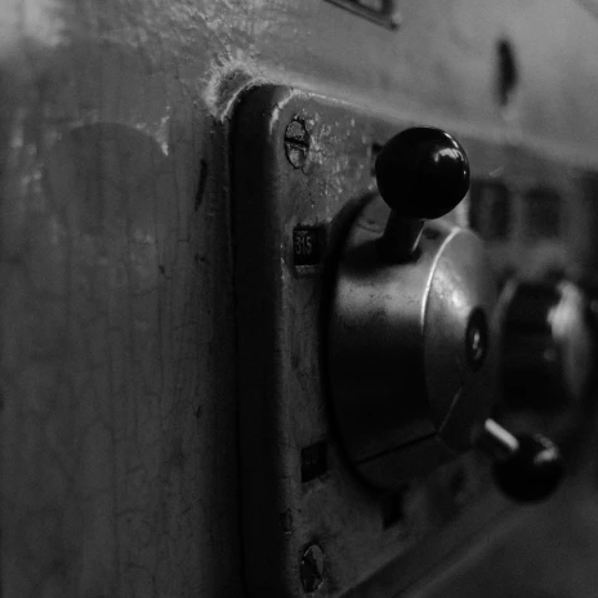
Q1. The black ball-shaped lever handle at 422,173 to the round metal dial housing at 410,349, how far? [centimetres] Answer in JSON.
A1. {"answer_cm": 7}

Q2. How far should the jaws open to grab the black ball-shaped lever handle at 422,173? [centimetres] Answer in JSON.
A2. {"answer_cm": 3}

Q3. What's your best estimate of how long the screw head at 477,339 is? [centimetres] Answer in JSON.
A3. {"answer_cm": 2}

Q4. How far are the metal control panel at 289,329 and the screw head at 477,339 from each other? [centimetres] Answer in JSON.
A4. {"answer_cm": 9}

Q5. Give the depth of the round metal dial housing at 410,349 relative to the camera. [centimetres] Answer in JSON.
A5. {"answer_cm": 48}

